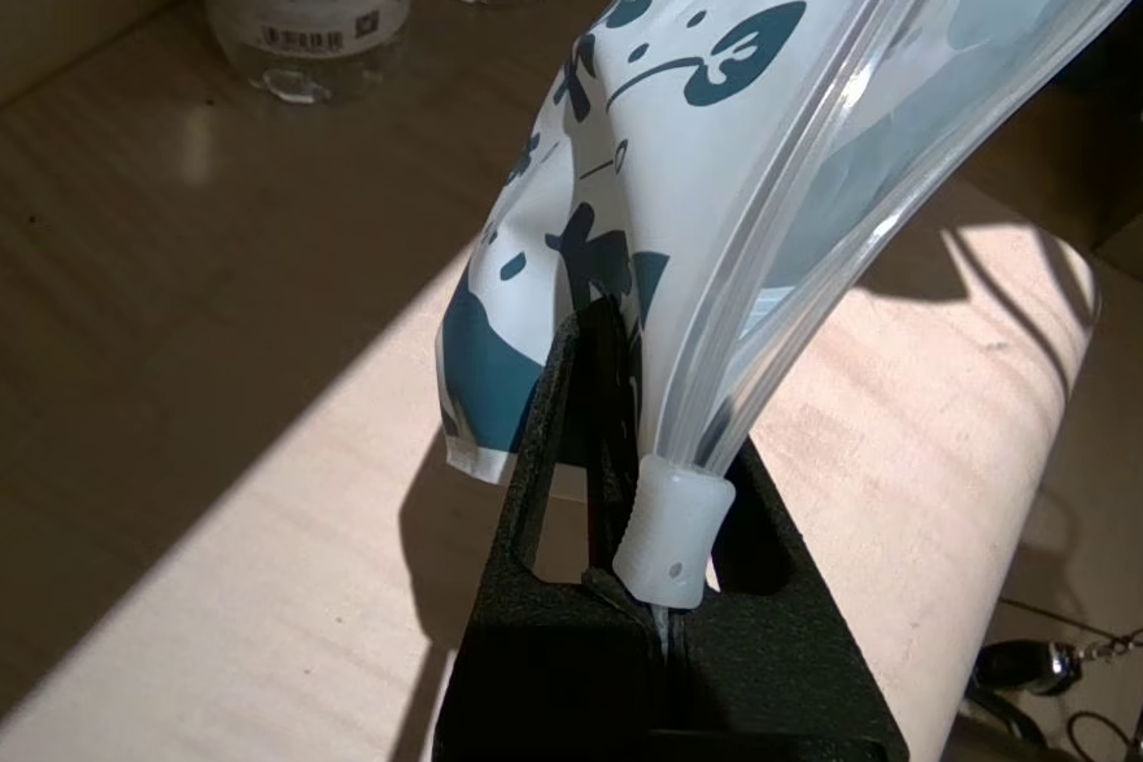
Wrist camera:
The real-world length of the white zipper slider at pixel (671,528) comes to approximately 0.6 in.
